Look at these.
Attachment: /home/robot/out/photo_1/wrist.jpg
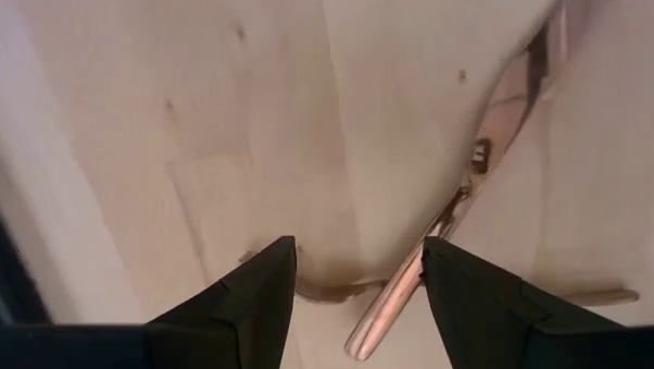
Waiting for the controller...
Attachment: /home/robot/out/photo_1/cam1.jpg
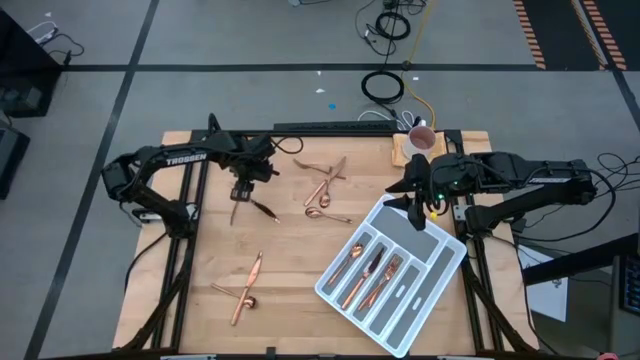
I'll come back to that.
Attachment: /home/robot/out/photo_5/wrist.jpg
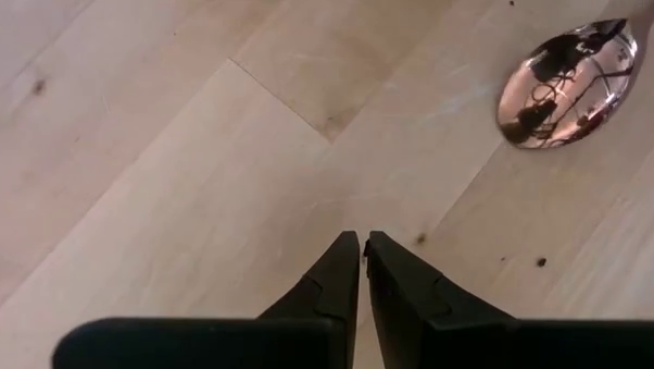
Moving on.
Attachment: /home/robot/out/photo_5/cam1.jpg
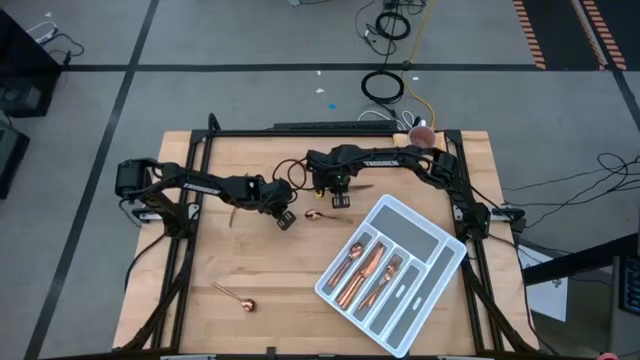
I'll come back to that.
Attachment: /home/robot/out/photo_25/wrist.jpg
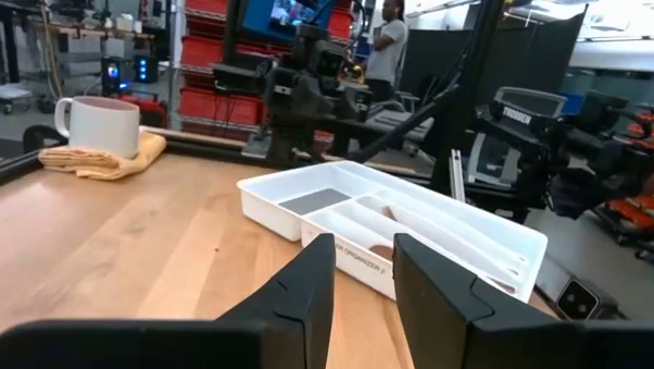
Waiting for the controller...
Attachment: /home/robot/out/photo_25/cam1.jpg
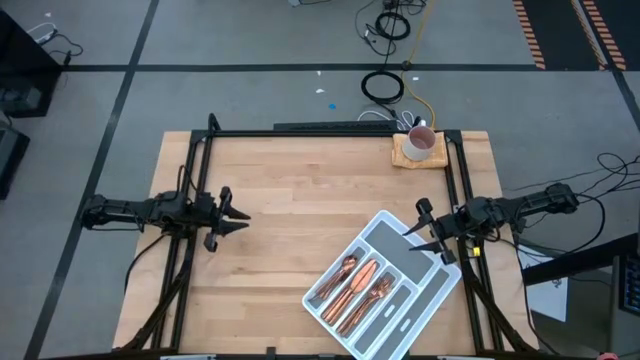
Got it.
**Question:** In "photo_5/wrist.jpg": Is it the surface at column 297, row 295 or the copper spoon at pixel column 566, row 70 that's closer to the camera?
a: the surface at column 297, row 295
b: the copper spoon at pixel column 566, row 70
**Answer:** a

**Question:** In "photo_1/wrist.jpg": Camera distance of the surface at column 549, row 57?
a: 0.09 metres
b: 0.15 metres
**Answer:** b

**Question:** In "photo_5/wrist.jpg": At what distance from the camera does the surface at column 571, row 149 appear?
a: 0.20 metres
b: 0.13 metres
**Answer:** b

